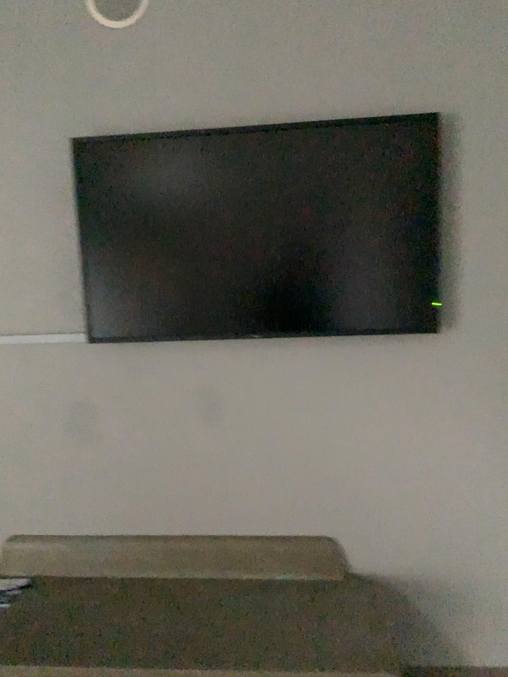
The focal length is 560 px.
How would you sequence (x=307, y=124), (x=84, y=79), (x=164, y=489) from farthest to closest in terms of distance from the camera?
(x=164, y=489)
(x=84, y=79)
(x=307, y=124)

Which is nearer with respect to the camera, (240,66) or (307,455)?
(240,66)

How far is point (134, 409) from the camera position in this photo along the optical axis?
218 cm

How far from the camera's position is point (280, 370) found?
82.7 inches

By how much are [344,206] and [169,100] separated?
2.42 ft

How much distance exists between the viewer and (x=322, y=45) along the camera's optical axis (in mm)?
1929

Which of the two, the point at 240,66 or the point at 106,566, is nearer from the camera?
the point at 240,66

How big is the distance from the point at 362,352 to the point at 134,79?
4.20ft

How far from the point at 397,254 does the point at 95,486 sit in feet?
4.79

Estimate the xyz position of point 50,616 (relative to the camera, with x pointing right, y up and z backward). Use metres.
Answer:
(-0.71, -1.00, -1.98)

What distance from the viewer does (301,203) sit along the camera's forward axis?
6.32 ft

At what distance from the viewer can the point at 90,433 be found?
222 cm

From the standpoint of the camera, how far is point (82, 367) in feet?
7.19

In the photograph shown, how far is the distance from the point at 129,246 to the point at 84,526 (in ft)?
3.74

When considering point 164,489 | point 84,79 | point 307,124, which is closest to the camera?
point 307,124

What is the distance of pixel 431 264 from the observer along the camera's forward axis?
1.91 m

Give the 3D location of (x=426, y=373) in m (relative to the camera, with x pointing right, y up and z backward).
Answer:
(0.62, -0.15, -2.04)

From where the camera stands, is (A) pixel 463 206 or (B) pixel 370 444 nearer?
(A) pixel 463 206

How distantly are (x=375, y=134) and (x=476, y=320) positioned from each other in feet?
2.39

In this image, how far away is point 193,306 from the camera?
2016 mm

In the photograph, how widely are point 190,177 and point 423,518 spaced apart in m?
1.51

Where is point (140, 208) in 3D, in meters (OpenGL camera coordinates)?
(-0.40, 0.43, -2.00)

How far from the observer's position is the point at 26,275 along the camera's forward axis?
2.17 m
